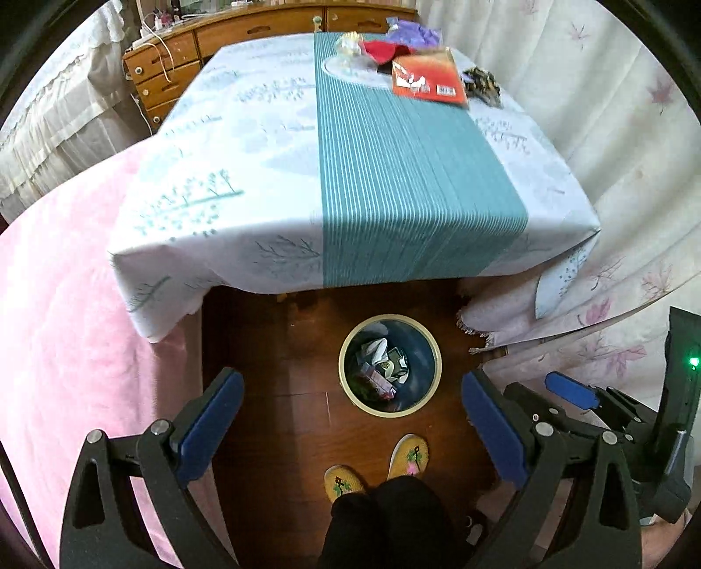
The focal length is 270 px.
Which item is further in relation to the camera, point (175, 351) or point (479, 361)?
point (479, 361)

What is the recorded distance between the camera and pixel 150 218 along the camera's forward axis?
0.708 feet

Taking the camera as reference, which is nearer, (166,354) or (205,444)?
(205,444)

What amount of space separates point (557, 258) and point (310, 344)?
711 millimetres

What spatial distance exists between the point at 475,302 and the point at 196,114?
79.0 cm

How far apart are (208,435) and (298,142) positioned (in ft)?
0.936

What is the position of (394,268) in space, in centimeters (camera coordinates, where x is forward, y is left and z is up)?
(31.9, -5.4, 3.3)

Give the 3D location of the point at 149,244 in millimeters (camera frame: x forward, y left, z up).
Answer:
(208, 195, 50)

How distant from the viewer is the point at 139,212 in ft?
0.715

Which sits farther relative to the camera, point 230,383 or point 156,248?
point 156,248

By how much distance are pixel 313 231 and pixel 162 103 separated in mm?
1223

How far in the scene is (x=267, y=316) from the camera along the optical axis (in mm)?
856

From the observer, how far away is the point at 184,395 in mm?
401

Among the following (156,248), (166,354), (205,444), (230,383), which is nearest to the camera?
(205,444)

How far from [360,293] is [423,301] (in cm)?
21.5

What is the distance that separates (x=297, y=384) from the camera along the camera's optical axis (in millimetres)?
790

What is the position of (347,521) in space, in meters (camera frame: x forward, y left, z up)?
(0.459, 0.004, -0.515)

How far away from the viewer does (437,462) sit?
72.0 centimetres

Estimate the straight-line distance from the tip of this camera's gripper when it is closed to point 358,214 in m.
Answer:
0.145

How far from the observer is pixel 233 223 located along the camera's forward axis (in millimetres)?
218

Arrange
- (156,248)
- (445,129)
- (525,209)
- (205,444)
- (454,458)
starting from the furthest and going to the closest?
(454,458) → (445,129) → (525,209) → (156,248) → (205,444)

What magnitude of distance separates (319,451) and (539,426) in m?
0.802

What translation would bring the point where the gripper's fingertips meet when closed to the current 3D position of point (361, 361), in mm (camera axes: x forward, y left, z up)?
(645, -37, -156)

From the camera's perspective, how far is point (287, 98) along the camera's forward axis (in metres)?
0.296

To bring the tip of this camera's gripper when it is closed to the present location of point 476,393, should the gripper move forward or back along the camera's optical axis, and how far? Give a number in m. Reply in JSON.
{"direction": "back", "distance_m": 0.036}

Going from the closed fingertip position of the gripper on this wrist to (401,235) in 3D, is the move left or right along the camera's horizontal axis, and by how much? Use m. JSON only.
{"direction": "right", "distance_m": 0.051}

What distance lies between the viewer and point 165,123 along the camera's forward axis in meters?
0.278
